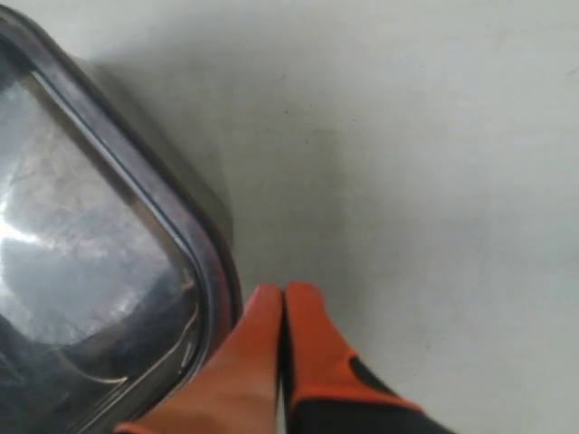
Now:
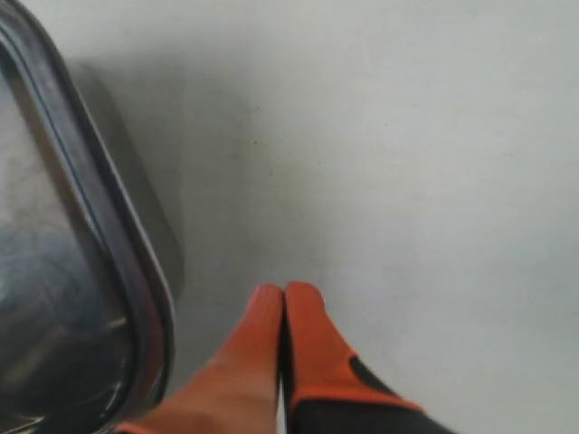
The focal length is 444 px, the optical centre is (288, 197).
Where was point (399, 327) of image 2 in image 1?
[470, 283]
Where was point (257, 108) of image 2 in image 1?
[282, 77]
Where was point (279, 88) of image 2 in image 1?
[300, 51]
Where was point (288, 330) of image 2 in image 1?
on the gripper
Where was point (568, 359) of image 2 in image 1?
out of view
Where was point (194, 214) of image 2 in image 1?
[239, 193]
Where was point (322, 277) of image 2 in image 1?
[376, 238]
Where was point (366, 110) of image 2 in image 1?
[394, 55]
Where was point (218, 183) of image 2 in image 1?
[256, 159]
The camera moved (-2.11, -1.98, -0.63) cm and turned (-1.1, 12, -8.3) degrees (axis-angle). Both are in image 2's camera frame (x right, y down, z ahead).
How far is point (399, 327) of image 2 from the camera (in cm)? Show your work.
Match in image 1: (470, 283)
Lens distortion: small
Without the rotation = (470, 283) rotated by (1.1, -12, 8.3) degrees = (356, 287)
Parallax in x = 356 - 399 = -43 px
Pixels from centre = 356 - 288 = 68 px
Depth = (focal length * move right - pixels from centre * move ahead) / parallax = (444 * (-2.11) - 68 * (-0.63)) / (-43) = (-936.84 - (-42.84)) / (-43) = -894 / (-43) = 20.8 cm
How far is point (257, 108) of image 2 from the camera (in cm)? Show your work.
Match in image 1: (282, 77)
Lens distortion: small
Without the rotation = (282, 77) rotated by (1.1, -12, 8.3) degrees = (206, 59)
Parallax in x = 206 - 257 = -51 px
Pixels from centre = 206 - 288 = -82 px
Depth = (focal length * move right - pixels from centre * move ahead) / parallax = (444 * (-2.11) - (-82) * (-0.63)) / (-51) = (-936.84 - 51.66) / (-51) = -988.5 / (-51) = 19.4 cm
